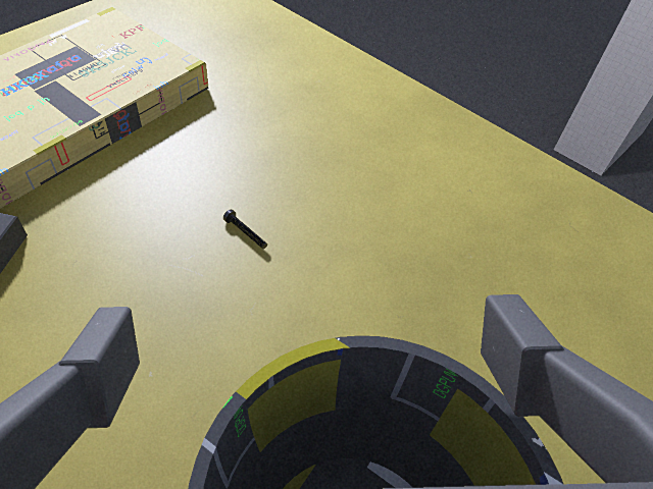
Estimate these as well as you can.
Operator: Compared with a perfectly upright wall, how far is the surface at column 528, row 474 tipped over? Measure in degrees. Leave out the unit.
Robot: 2
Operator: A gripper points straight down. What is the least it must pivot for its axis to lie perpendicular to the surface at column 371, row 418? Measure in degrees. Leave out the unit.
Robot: 75
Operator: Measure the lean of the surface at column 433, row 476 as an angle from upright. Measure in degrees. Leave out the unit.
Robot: 20
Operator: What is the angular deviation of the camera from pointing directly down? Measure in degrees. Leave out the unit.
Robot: 39
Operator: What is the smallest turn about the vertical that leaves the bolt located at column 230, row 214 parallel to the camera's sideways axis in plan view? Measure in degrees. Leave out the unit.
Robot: 44
